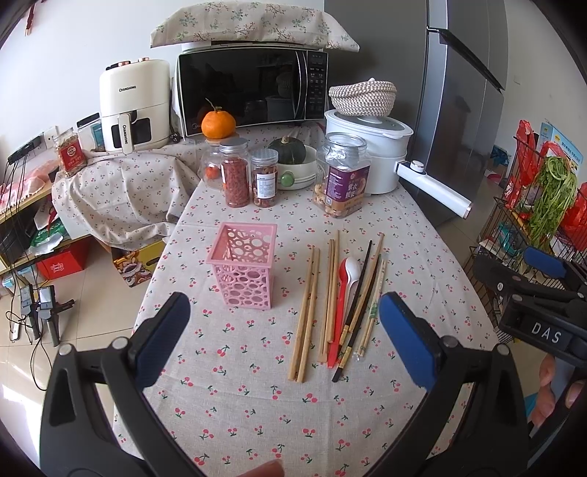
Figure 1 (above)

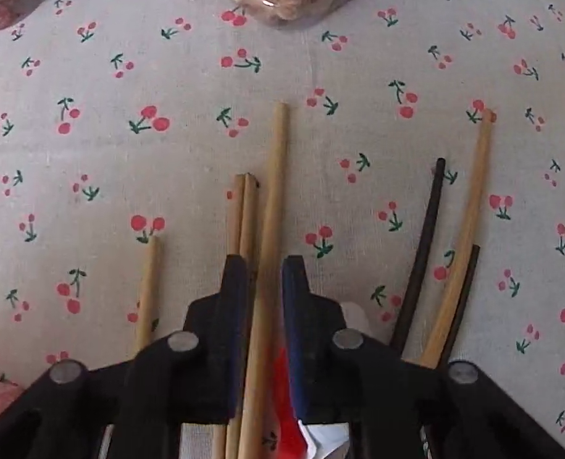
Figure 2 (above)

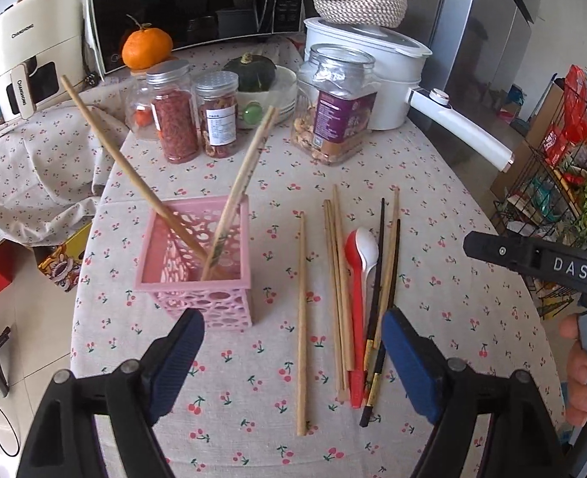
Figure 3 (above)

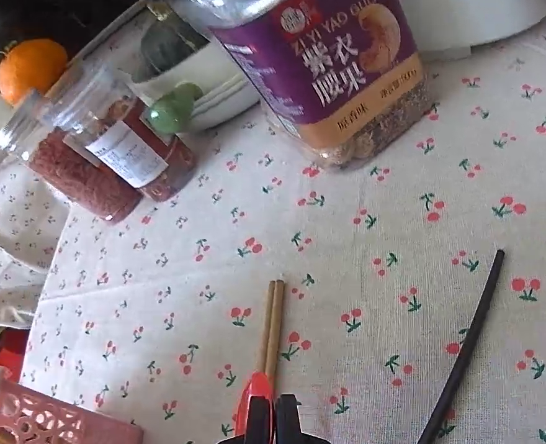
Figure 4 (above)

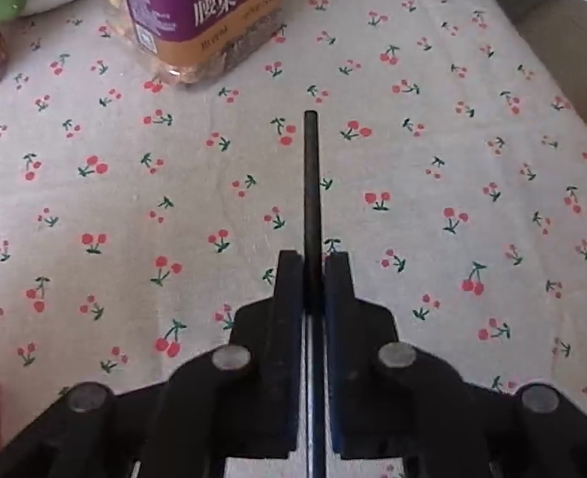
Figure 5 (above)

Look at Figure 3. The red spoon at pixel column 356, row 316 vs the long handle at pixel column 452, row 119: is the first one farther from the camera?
no
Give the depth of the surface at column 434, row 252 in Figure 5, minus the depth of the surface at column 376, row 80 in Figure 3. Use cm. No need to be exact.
-6
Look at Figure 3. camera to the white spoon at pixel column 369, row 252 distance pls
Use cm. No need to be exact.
27
